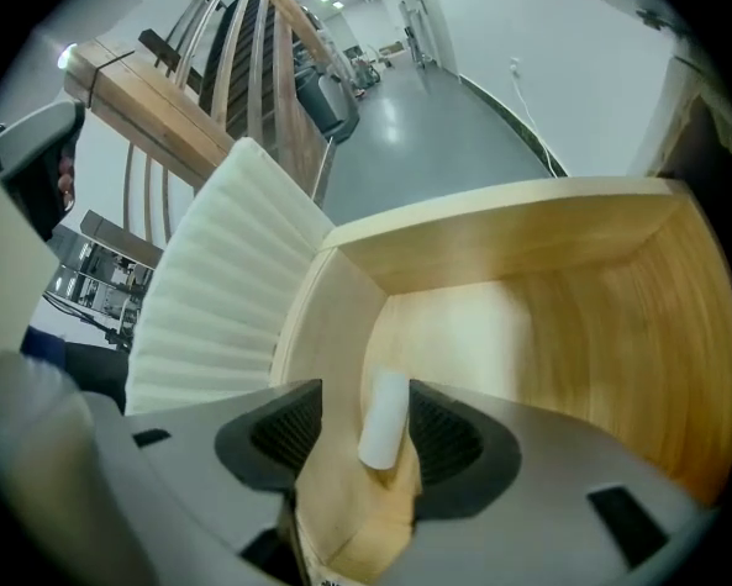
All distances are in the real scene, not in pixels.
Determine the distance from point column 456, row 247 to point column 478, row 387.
11.4 cm

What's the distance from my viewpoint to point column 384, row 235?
10.3 cm

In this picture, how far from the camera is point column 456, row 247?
10.8 cm

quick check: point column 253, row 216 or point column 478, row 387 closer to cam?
point column 253, row 216

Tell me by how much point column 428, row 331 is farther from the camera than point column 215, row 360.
8.4 cm

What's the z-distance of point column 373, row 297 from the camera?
17.5 cm

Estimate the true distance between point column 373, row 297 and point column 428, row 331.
6.0 cm

